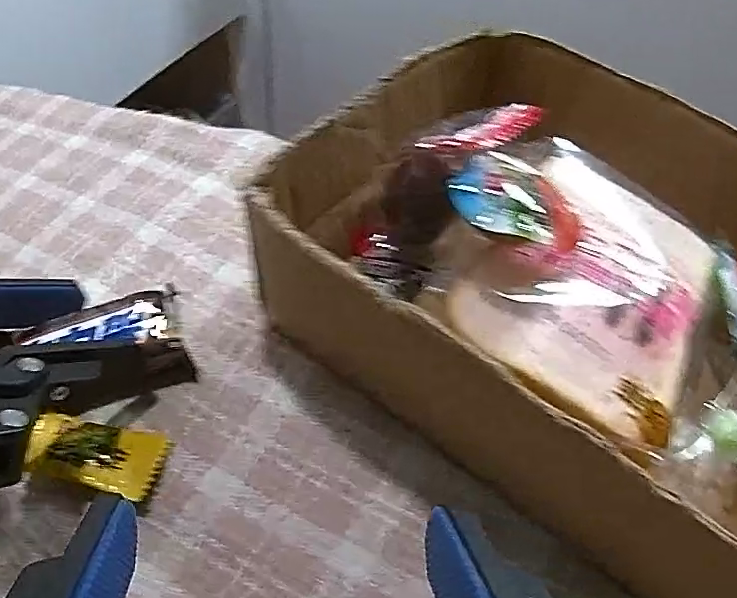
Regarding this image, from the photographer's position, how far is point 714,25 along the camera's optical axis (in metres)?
0.49

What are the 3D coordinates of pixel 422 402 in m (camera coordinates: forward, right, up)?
(0.178, 0.016, -0.030)

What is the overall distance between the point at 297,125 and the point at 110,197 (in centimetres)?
58.2

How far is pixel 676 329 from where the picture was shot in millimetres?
186

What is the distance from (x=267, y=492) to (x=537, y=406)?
92mm

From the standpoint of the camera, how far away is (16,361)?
15.0 cm

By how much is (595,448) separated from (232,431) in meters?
0.12

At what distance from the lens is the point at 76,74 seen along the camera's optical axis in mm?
517

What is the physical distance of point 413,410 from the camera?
18.7cm

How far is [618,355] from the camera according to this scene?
6.89 inches

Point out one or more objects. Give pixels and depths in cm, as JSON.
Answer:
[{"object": "cardboard box", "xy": [569, 440], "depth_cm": 13.4}, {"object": "yellow candy", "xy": [96, 454], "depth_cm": 18.0}]

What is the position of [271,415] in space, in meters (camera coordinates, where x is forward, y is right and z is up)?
(0.202, -0.032, -0.039)

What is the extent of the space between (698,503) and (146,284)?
8.82 inches

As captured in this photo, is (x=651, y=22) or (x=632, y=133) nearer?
(x=632, y=133)

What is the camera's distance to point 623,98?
245 millimetres

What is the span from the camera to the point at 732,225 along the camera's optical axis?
0.24 meters

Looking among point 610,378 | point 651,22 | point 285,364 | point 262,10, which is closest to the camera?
point 610,378

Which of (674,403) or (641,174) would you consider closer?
(674,403)
